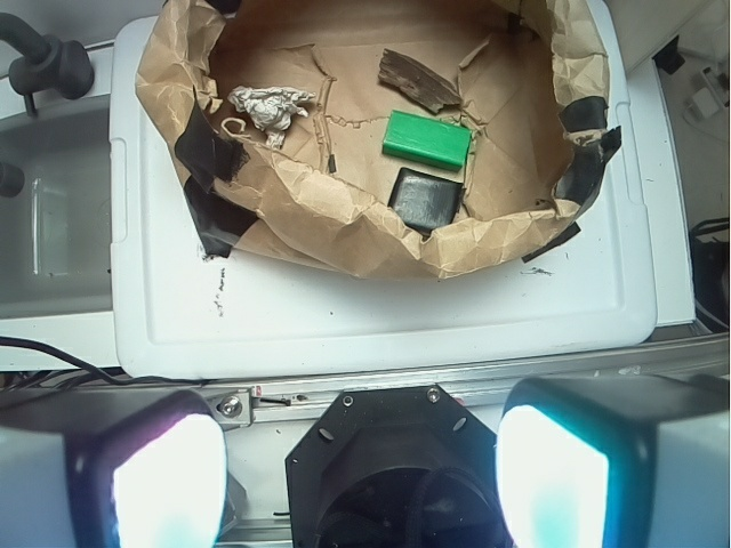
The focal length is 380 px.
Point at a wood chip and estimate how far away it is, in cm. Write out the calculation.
Position in the image: (418, 81)
Opposite edges: (380, 60), (459, 107)
Apparent size = √((459 − 380)² + (107 − 60)²) = 92 px
True size ≈ 6.9 cm
Depth = focal length × true size / apparent size = 380 × 6.9 / 92 = 28.5 cm
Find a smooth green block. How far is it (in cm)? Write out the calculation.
Position in the image: (427, 139)
Opposite edges: (386, 131), (467, 151)
Apparent size = √((467 − 386)² + (151 − 131)²) = 83 px
True size ≈ 6.0 cm
Depth = focal length × true size / apparent size = 380 × 6.0 / 83 = 27.5 cm
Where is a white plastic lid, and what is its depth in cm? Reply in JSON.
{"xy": [377, 314], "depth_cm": 28.5}
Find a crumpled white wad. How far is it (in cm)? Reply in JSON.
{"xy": [271, 106], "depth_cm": 26.5}
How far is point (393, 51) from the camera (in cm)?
27.6
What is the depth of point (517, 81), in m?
0.27
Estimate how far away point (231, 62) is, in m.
0.29
